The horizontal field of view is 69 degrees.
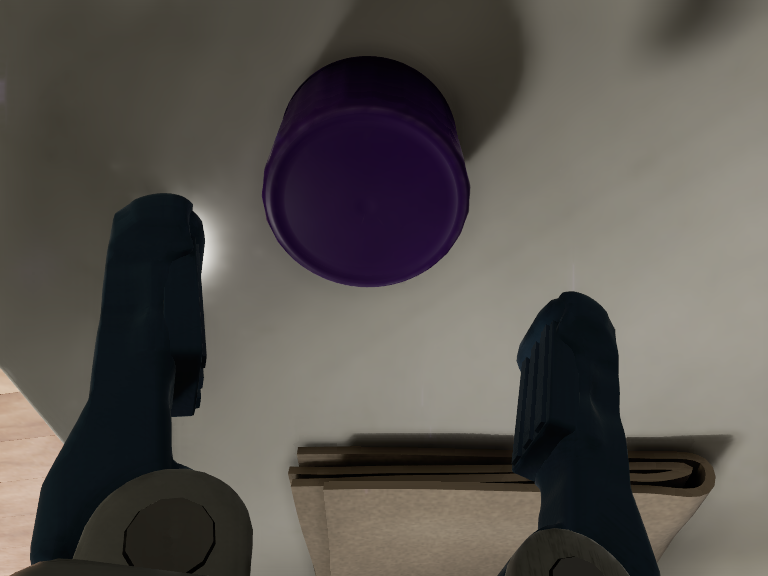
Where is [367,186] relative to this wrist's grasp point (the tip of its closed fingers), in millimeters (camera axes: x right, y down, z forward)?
(-2, -26, 23)

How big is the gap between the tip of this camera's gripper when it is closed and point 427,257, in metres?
0.041

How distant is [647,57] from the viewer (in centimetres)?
16.5

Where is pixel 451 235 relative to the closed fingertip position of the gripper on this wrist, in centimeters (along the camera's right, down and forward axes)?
(2.1, -1.4, 3.2)

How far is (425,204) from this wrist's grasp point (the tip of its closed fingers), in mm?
37

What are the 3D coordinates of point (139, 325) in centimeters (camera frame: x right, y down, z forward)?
(-3.7, 0.6, 8.4)

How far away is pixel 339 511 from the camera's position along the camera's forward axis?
271mm

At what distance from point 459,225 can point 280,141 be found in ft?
0.173

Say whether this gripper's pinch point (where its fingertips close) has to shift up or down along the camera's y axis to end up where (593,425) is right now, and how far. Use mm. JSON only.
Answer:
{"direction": "down", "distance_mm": 24}

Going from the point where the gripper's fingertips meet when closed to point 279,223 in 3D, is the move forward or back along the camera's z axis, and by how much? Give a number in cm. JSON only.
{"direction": "forward", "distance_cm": 3.0}

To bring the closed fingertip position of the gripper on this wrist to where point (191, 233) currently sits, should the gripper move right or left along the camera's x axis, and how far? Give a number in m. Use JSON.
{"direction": "left", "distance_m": 0.034}

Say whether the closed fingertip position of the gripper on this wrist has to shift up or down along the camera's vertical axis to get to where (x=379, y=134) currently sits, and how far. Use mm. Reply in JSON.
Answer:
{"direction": "up", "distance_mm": 37}

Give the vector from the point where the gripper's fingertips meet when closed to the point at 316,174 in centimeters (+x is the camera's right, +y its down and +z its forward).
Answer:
(-1.5, -2.9, 2.1)

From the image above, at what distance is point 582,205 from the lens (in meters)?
0.195

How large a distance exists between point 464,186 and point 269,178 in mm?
51

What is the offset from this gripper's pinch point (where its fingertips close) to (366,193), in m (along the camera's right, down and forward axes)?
(-0.003, -0.024, 0.025)

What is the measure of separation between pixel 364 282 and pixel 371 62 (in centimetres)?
6.4

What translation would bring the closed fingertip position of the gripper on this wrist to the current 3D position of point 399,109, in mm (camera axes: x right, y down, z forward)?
(6, -42, 12)

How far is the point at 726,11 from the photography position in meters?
0.157

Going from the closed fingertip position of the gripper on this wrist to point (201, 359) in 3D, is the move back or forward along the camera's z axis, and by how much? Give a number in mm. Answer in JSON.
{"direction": "back", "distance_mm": 38}
